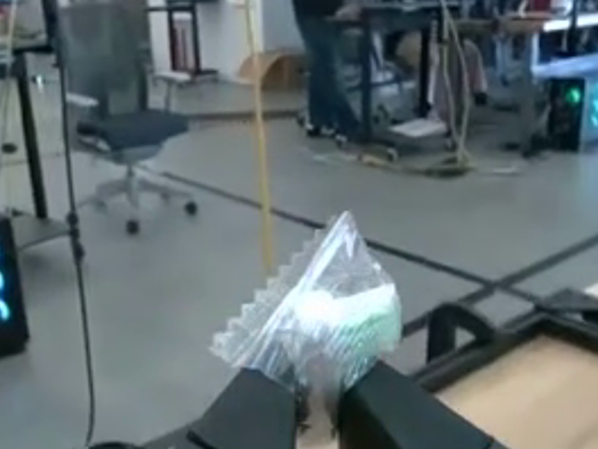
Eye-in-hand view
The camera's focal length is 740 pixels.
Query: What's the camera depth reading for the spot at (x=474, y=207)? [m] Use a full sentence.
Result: Along the camera's viewing axis, the spot at (x=474, y=207) is 3.80 meters out.
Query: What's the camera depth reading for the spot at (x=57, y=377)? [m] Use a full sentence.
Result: Along the camera's viewing axis, the spot at (x=57, y=377) is 2.29 meters out.
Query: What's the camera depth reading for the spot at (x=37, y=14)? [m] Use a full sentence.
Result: Along the camera's viewing axis, the spot at (x=37, y=14) is 2.96 meters out.
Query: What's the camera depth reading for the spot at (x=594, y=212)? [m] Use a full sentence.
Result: Along the camera's viewing axis, the spot at (x=594, y=212) is 3.67 meters out.
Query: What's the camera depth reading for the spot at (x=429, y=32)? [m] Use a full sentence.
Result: Along the camera's viewing axis, the spot at (x=429, y=32) is 4.78 meters out.
